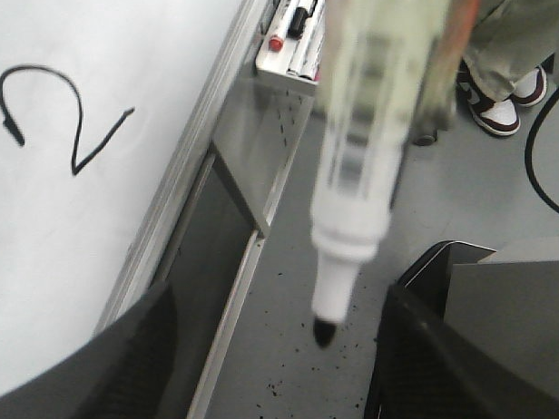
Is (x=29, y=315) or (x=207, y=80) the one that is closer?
(x=29, y=315)

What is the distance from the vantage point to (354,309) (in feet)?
3.49

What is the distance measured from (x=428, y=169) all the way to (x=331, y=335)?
1.13m

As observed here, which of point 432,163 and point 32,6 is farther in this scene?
point 432,163

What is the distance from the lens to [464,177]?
1138 millimetres

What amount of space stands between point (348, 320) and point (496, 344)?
1.421 feet

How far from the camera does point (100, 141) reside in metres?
0.25

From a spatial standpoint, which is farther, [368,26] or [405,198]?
[405,198]

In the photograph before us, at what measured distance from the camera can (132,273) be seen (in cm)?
26.9

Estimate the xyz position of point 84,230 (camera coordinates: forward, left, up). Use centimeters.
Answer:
(24.9, 10.7, -1.2)

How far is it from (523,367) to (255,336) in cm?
60.5

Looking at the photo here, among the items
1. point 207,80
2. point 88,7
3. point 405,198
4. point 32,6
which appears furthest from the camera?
point 405,198

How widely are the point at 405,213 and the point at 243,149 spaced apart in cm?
71.8

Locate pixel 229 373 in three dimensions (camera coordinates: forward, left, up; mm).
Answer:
(1036, 114, -369)

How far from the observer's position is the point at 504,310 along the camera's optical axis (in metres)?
0.66

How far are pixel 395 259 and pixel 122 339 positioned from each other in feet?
3.48

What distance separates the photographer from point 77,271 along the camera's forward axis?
247 millimetres

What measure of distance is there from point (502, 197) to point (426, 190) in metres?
0.18

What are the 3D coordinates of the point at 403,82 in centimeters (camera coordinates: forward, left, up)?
(7.0, -1.9, 2.0)

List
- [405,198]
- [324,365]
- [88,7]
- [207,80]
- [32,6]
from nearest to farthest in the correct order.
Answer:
[32,6], [88,7], [207,80], [324,365], [405,198]

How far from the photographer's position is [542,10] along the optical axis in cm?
85.7

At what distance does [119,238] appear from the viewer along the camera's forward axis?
0.26 m

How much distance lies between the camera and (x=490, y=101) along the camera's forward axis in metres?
1.09
